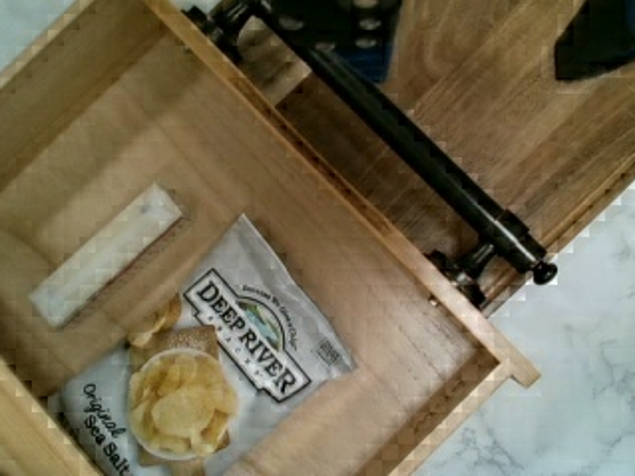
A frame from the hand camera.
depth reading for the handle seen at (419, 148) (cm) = 38
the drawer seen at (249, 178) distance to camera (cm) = 45
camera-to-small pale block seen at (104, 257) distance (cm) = 43
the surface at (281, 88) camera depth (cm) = 47
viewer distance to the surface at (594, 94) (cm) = 44
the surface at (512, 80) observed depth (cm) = 45
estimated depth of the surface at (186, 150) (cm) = 46
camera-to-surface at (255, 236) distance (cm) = 43
